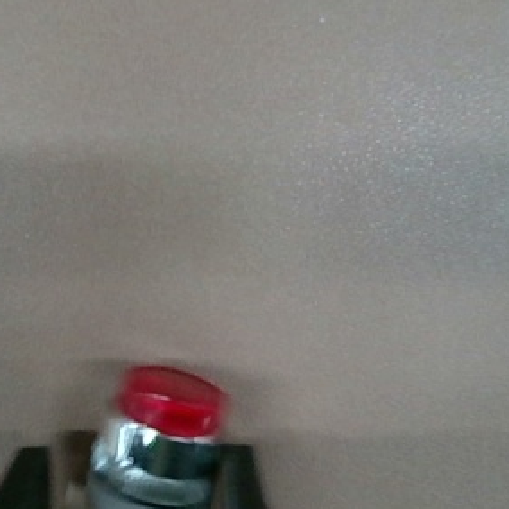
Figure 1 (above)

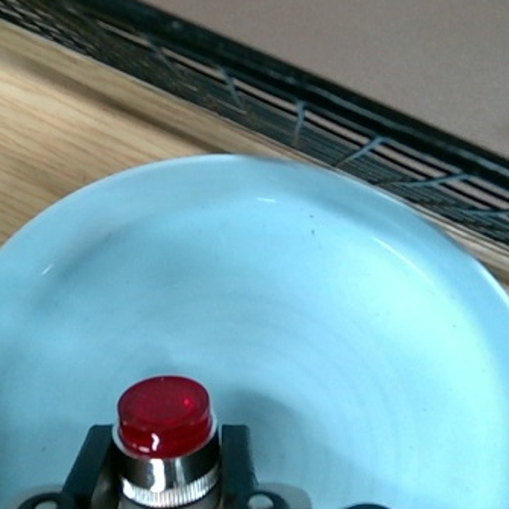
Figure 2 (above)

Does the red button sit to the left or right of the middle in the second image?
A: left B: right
A: left
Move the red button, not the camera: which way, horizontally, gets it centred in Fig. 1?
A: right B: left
A: right
